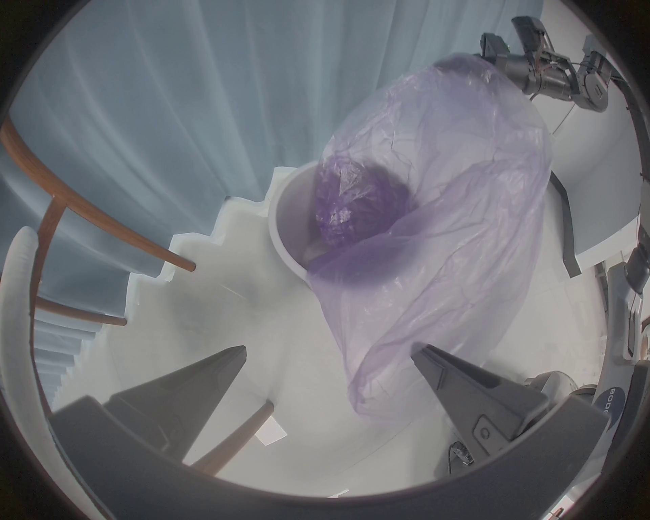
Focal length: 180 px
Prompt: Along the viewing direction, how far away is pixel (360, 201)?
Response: 28.3cm.

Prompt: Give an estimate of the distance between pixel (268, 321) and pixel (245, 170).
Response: 36.5cm.

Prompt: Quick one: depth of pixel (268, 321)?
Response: 39.8cm.

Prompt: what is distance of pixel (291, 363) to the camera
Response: 36.6cm.

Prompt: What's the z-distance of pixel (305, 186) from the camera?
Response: 27.9cm.

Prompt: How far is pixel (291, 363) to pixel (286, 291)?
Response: 17.3cm.

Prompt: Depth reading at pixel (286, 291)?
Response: 42.5cm.

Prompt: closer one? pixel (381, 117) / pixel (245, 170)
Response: Pixel (381, 117).

